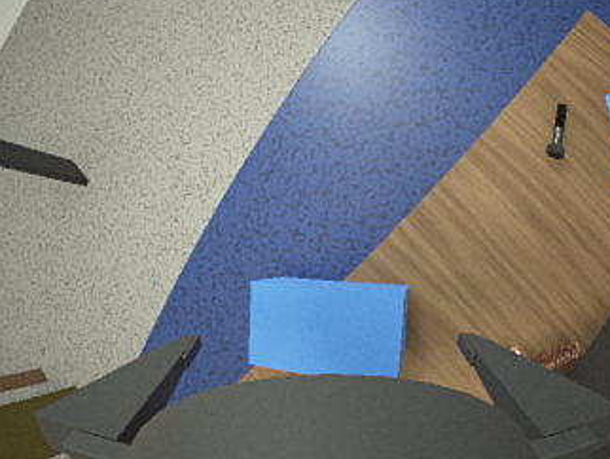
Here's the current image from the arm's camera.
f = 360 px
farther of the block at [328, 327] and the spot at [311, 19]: spot at [311, 19]
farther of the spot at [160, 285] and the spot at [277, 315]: spot at [160, 285]
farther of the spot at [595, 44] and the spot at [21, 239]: spot at [21, 239]
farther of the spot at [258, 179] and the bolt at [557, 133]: spot at [258, 179]
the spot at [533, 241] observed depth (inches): 5.9
